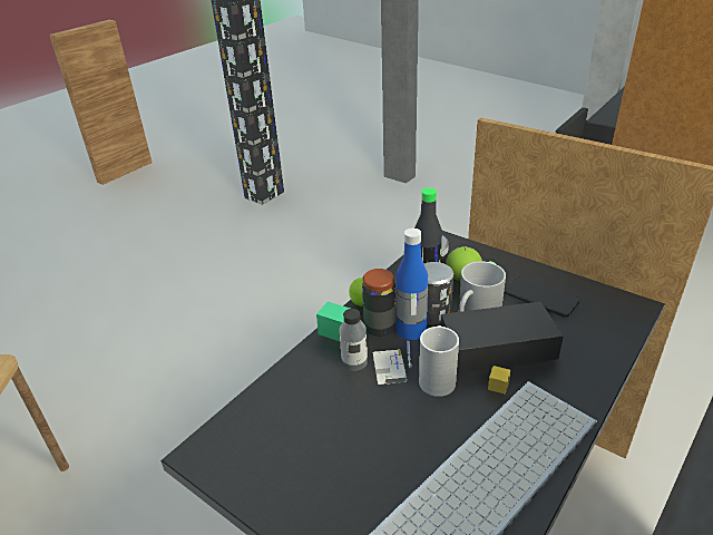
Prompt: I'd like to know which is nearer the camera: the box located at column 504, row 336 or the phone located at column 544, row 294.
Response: the box

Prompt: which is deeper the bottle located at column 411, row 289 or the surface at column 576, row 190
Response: The surface at column 576, row 190, by depth.

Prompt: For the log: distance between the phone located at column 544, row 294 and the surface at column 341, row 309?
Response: That's roughly 0.44 m.

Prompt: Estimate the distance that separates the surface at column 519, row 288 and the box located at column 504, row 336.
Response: It's about 0.23 m.

